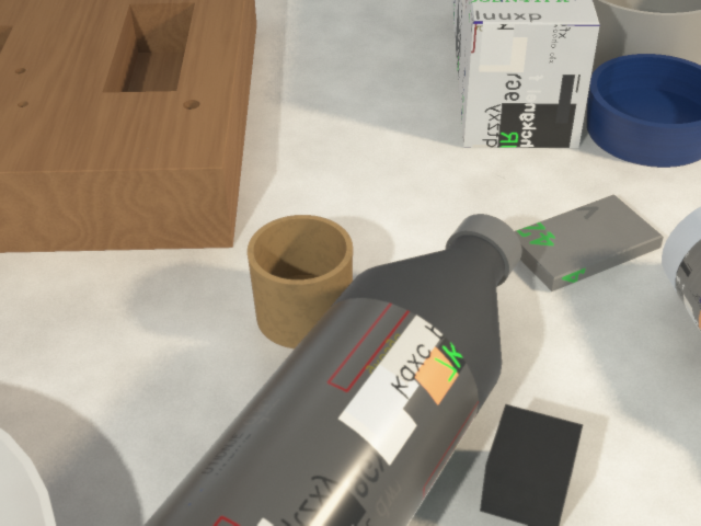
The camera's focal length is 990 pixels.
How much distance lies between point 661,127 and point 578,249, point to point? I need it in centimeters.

9.1 cm

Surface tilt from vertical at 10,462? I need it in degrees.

26°

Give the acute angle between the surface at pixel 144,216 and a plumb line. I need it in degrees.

0°

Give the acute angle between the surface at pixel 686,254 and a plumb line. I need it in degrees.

21°

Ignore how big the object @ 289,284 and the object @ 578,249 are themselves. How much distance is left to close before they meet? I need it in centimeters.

8.4 cm

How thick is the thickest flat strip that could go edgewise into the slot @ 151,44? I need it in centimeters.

3.7 cm

